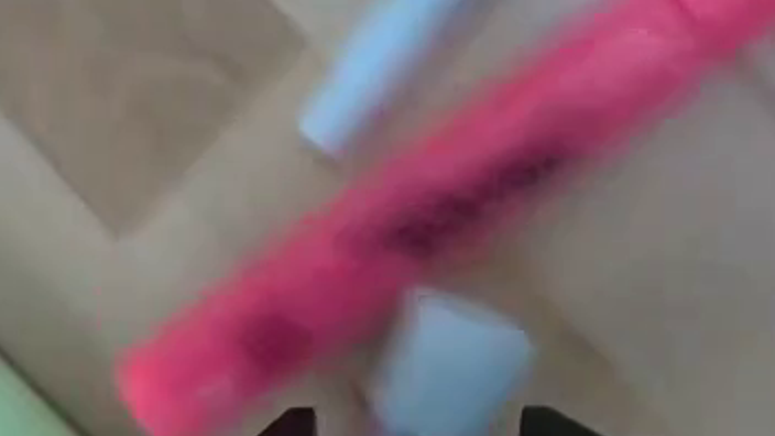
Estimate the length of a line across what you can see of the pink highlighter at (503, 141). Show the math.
Physical span ~ 1.4 cm
Edge pixels: (473, 100), (536, 187)
Span in the image = sqrt((536 - 473)**2 + (187 - 100)**2) = 107 px
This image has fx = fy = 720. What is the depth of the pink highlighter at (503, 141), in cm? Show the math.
Depth = focal length * physical span / span in the image = 720 * 1.4 / 107 = 9.4 cm
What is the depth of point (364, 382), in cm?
11.7
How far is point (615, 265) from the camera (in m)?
0.107
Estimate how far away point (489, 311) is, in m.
0.112
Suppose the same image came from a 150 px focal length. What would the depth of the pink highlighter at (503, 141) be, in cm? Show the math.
Depth = focal length * physical span / span in the image = 150 * 1.4 / 107 = 2.0 cm
